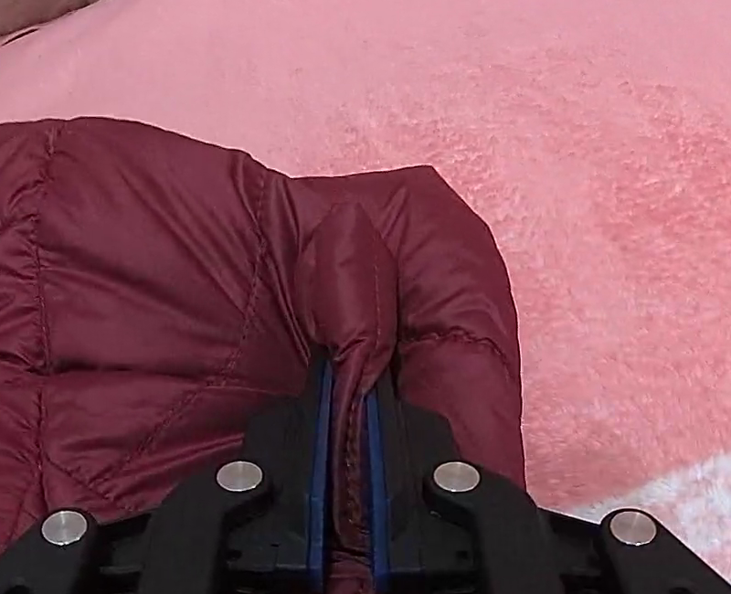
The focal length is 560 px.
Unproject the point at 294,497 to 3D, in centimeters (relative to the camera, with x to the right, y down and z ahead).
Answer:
(-1.0, 2.9, 7.9)

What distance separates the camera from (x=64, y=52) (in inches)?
16.04

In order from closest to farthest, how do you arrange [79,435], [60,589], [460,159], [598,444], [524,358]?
[60,589]
[79,435]
[598,444]
[524,358]
[460,159]

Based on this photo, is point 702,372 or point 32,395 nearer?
point 32,395

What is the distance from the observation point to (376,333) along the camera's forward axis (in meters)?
0.110

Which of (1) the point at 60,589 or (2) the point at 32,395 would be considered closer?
(1) the point at 60,589

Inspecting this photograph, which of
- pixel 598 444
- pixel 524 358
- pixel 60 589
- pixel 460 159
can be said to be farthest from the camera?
pixel 460 159

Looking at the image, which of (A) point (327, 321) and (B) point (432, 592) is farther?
(A) point (327, 321)

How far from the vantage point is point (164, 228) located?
12.6 cm

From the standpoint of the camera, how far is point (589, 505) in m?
0.124

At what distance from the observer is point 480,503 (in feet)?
0.242

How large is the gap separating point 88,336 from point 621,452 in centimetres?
13.1

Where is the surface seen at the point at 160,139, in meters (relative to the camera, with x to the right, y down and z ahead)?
(-0.054, -0.040, 0.138)

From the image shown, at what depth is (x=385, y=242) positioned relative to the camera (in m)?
0.126

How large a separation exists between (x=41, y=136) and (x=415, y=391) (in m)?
0.119

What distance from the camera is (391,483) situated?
82 millimetres

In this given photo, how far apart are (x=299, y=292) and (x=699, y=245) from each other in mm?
126

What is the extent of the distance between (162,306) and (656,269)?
139 mm

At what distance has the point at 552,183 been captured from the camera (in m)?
0.188

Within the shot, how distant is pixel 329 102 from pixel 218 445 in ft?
0.611

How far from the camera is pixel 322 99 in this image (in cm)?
25.7

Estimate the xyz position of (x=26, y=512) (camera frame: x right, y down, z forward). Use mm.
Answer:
(-73, 50, 102)

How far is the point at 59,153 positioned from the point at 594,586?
151mm
